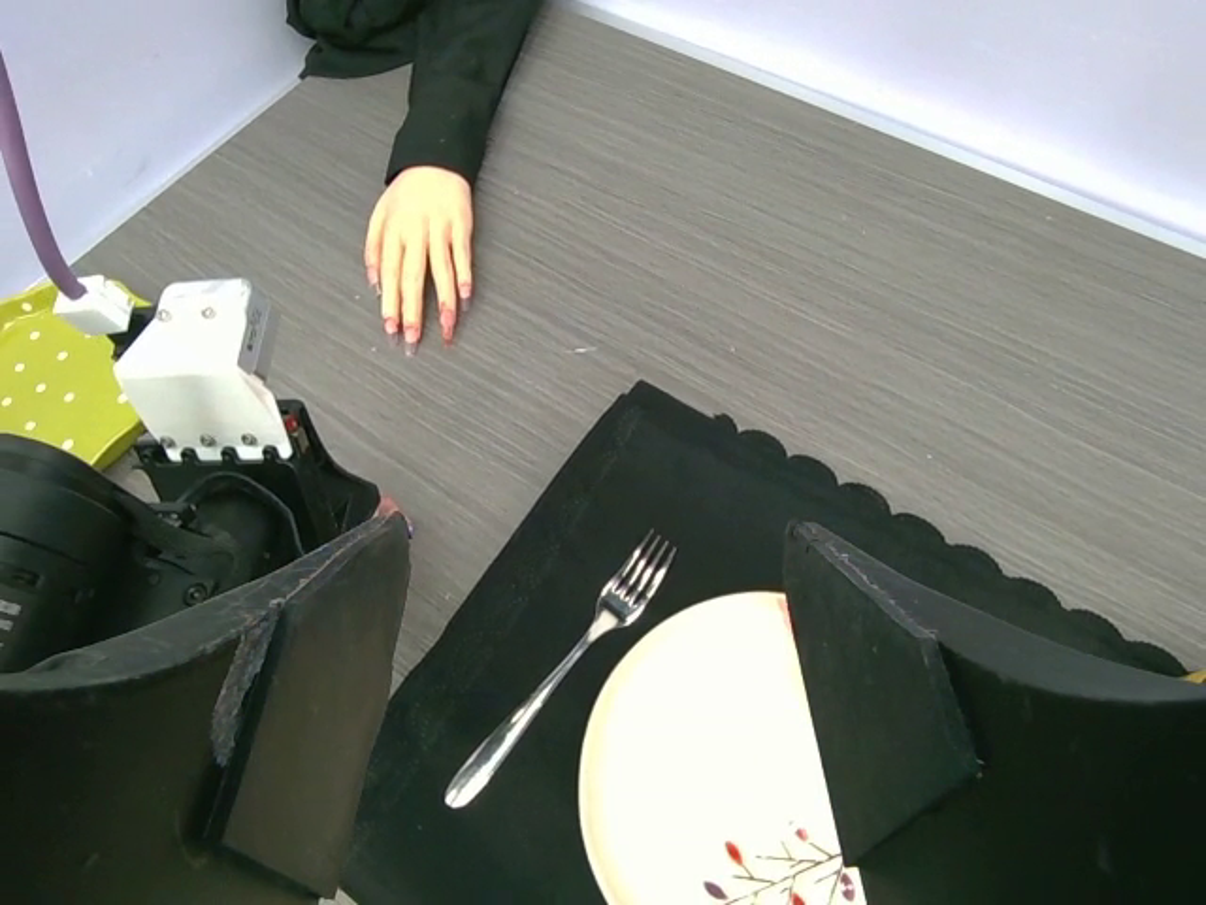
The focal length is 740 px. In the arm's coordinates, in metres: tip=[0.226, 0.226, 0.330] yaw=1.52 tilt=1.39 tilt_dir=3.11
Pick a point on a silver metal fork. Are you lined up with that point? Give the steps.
Silver metal fork: at (626, 594)
Spot straight below the gripper: (648, 750)
Offset right in the image: about -0.013 m
Offset up in the image: about 0.091 m
Image right, in the arm's axes = (cos(yaw), sin(yaw)) = (cos(1.52), sin(1.52)) = (0.051, 0.999)
Image up, in the arm's axes = (-sin(yaw), cos(yaw)) = (-0.999, 0.051)
Move = offset right * image right + offset up * image up = -0.013 * (0.051, 0.999) + 0.091 * (-0.999, 0.051) = (-0.092, -0.008) m
New position = tip + move = (0.226, 0.226) + (-0.092, -0.008) = (0.134, 0.218) m
Length of the move = sqrt((-0.092)^2 + (-0.008)^2) = 0.092 m
Lined up (within 0.02 m)? 0.092 >= 0.02, so no
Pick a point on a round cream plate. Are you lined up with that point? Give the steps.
Round cream plate: at (701, 781)
Spot straight below the gripper: (648, 750)
Offset right in the image: about 0.028 m
Offset up in the image: about -0.016 m
Image right, in the arm's axes = (cos(yaw), sin(yaw)) = (cos(1.52), sin(1.52)) = (0.051, 0.999)
Image up, in the arm's axes = (-sin(yaw), cos(yaw)) = (-0.999, 0.051)
Move = offset right * image right + offset up * image up = 0.028 * (0.051, 0.999) + (-0.016) * (-0.999, 0.051) = (0.017, 0.027) m
New position = tip + move = (0.226, 0.226) + (0.017, 0.027) = (0.243, 0.253) m
Length of the move = sqrt(0.017^2 + 0.027^2) = 0.032 m
Lined up (within 0.02 m)? 0.032 >= 0.02, so no
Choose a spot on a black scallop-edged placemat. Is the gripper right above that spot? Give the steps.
Black scallop-edged placemat: at (664, 466)
Spot straight below the gripper: (648, 750)
Offset right in the image: about 0.014 m
Offset up in the image: about 0.179 m
Image right, in the arm's axes = (cos(yaw), sin(yaw)) = (cos(1.52), sin(1.52)) = (0.051, 0.999)
Image up, in the arm's axes = (-sin(yaw), cos(yaw)) = (-0.999, 0.051)
Move = offset right * image right + offset up * image up = 0.014 * (0.051, 0.999) + 0.179 * (-0.999, 0.051) = (-0.178, 0.023) m
New position = tip + move = (0.226, 0.226) + (-0.178, 0.023) = (0.048, 0.249) m
Length of the move = sqrt((-0.178)^2 + 0.023^2) = 0.179 m
Lined up (within 0.02 m)? 0.179 >= 0.02, so no
